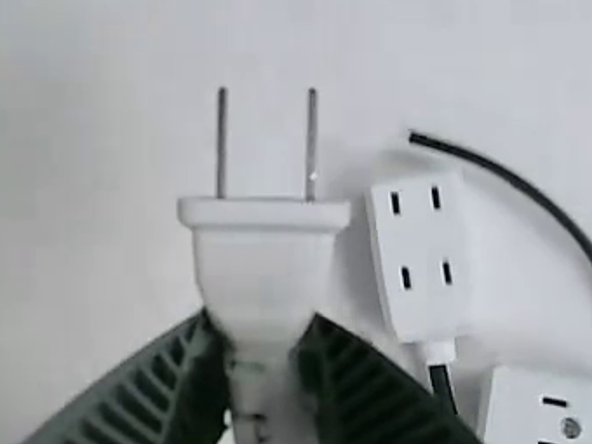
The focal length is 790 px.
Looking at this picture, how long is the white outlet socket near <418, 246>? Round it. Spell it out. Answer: Five centimetres.
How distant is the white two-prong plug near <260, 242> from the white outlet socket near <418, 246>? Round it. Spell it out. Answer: Fourteen centimetres.
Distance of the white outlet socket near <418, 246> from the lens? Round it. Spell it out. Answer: Twenty-five centimetres.
